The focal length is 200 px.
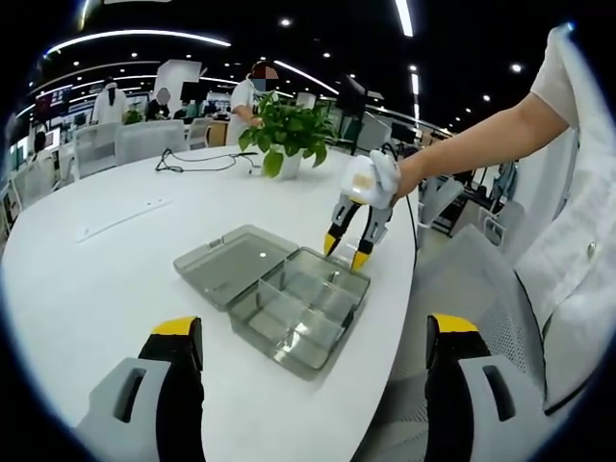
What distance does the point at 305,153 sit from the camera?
2.535 ft

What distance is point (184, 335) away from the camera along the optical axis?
0.070 metres

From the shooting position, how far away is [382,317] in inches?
10.56

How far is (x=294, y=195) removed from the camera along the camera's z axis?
0.602m

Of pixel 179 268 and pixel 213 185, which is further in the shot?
pixel 213 185

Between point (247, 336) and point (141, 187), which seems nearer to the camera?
point (247, 336)

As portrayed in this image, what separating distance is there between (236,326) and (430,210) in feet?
4.599

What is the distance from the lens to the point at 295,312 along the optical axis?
24.2cm

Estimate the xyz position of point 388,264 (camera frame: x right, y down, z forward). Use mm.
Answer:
(155, 70, 391)

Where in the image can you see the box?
(290,299)

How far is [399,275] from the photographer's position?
365 millimetres

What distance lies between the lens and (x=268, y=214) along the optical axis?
0.470 meters

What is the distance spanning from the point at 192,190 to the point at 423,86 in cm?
504.9

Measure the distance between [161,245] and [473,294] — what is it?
50.7 cm

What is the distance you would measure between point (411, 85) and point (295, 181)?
4767 mm

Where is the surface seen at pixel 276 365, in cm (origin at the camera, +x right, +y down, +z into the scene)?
(-3.8, 14.6, 18.1)

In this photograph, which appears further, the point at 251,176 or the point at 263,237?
the point at 251,176

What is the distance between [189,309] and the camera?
209 mm
